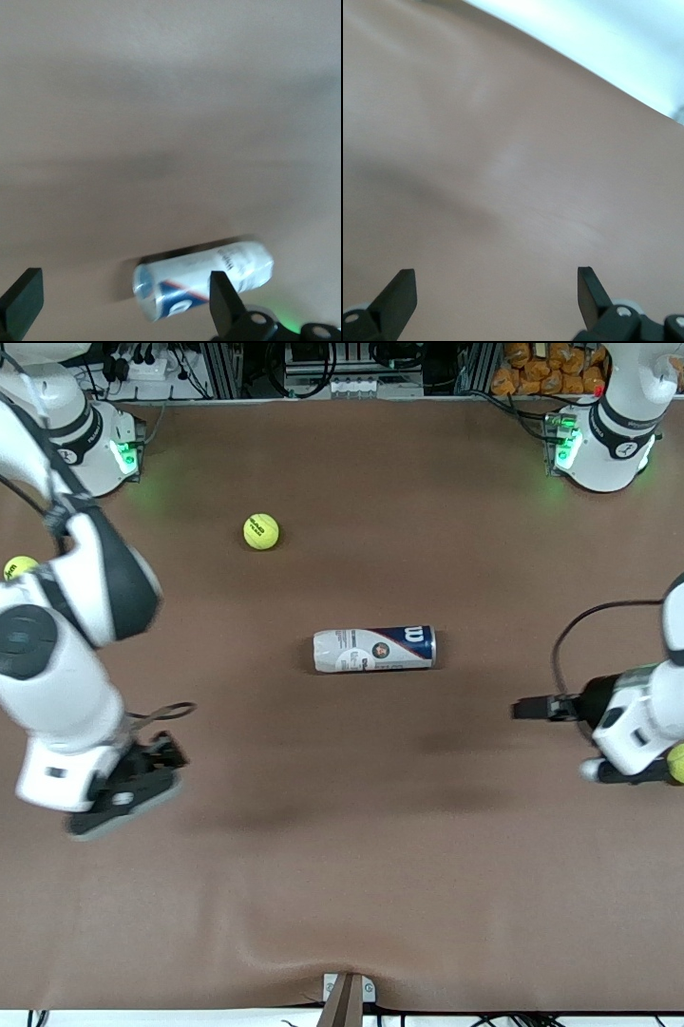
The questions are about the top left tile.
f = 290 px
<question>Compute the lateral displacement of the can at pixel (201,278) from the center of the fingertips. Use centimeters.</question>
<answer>right by 8.7 cm</answer>
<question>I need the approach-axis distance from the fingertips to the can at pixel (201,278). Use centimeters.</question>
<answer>roughly 21.2 cm</answer>
